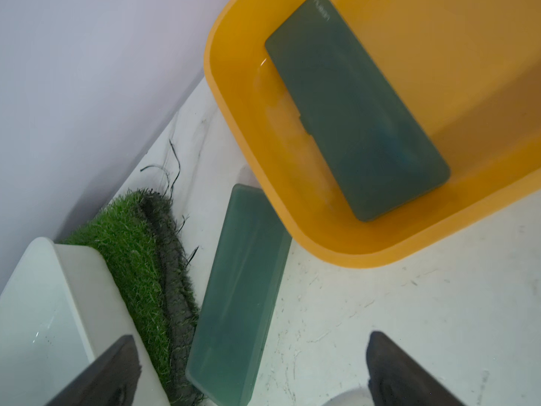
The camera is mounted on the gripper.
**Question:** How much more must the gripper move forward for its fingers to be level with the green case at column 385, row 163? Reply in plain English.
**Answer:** The gripper's remaining advance to be level with the green case at column 385, row 163 is 11.8 cm.

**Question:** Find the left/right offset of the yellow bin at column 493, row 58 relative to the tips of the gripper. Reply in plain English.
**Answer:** The off-center distance of the yellow bin from the gripper centerline is 17.7 cm right.

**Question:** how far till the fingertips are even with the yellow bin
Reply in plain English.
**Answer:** Along the gripper's pointing direction, the yellow bin lies ahead of the fingertips by 14.7 cm.

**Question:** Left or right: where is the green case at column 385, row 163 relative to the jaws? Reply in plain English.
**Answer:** Relative to my fingers, the green case at column 385, row 163 is on my right.

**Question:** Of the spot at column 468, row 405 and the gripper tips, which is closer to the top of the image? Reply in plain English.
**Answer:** The gripper tips are closer to the top edge than the spot at column 468, row 405.

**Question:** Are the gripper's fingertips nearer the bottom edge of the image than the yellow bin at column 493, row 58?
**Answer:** Yes.

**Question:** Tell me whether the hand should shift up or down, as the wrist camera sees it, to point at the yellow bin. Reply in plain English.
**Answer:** As shown by the wrist cam, the gripper reaches the yellow bin in aim by moving up.

